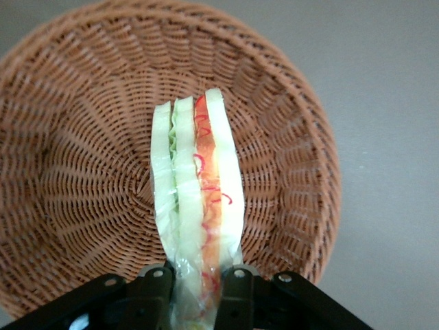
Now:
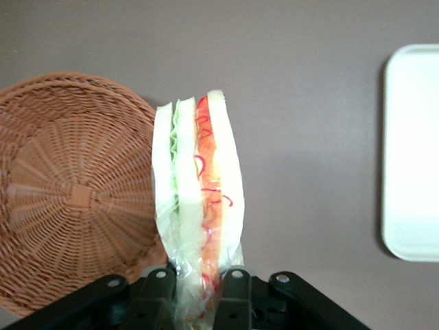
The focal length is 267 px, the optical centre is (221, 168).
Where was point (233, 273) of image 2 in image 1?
on the gripper
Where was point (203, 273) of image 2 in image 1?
moved
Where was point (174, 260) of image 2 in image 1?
moved
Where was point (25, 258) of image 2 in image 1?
[47, 237]
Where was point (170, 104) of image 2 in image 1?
moved
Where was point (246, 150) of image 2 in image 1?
[384, 217]
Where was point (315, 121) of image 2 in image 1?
out of view
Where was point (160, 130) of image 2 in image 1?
moved
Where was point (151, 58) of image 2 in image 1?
[324, 45]
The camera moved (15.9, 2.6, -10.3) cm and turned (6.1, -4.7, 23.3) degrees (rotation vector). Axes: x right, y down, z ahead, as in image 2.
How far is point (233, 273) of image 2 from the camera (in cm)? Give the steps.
Match in image 1: it moves with the camera, so can't triangulate
Estimated depth ≈ 11.9 cm
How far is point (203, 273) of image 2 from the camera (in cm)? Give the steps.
Match in image 1: it moved, so can't triangulate
Estimated depth ≈ 12.0 cm
